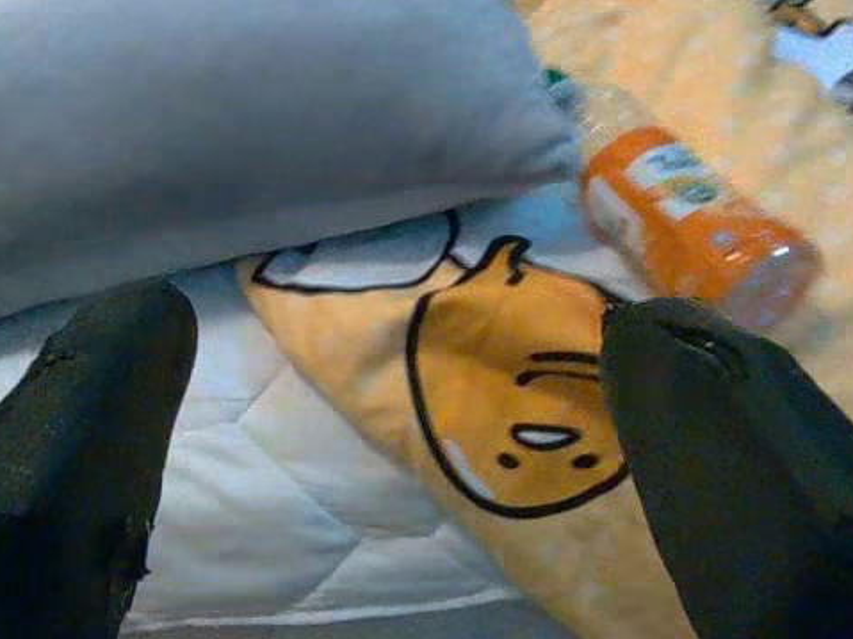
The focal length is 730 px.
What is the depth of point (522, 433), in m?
0.343
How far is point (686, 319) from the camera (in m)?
0.087
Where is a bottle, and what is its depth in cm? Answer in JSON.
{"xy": [702, 242], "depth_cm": 28.8}
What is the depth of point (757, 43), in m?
0.414
